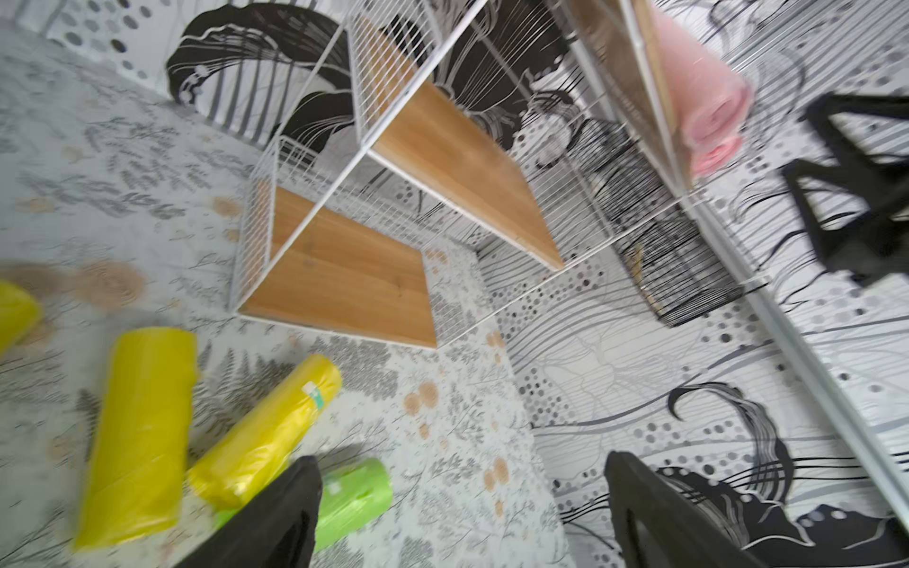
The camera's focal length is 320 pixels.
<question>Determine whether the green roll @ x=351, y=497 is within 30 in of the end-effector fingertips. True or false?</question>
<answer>True.</answer>
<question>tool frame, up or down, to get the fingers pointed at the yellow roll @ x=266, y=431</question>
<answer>Down.</answer>
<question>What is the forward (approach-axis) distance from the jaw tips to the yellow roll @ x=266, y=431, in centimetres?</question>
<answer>12.6 cm.</answer>
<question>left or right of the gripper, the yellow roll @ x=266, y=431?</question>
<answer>Left.</answer>
